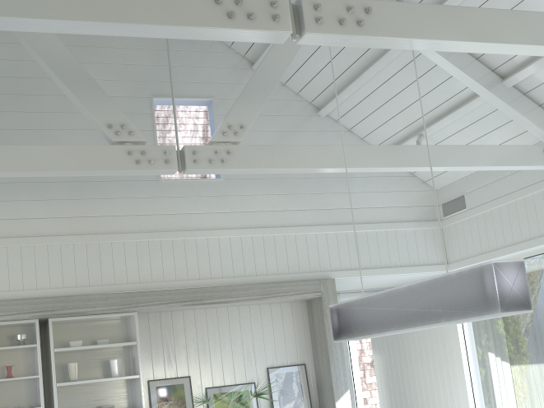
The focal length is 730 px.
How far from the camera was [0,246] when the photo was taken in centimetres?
730

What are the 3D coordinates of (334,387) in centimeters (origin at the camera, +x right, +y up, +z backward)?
(71, -210, -820)

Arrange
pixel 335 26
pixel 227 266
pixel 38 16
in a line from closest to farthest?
pixel 38 16 < pixel 335 26 < pixel 227 266

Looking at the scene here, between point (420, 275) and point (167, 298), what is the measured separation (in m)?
3.42

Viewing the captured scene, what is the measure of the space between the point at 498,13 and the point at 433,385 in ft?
21.0

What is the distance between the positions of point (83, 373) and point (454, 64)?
4982mm

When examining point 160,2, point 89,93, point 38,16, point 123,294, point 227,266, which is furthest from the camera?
point 227,266

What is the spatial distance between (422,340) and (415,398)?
87cm

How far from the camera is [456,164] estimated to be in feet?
22.3

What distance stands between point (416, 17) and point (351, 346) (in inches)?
338

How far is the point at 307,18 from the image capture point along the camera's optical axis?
377 centimetres

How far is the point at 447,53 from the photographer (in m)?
7.09

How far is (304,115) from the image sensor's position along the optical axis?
9.04 m

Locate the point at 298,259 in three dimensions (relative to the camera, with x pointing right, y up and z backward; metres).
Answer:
(0.31, -0.66, -8.53)

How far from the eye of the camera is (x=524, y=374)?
8.12m

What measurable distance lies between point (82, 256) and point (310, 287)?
262 cm

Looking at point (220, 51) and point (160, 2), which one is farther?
point (220, 51)

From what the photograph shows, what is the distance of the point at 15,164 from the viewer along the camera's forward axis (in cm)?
532

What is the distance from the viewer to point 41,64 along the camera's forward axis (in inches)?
224

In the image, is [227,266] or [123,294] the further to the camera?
[227,266]

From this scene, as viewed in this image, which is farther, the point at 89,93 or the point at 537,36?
the point at 89,93

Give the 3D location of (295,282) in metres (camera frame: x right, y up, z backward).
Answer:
(0.27, -0.91, -8.35)

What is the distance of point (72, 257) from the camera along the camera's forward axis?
7.56 m
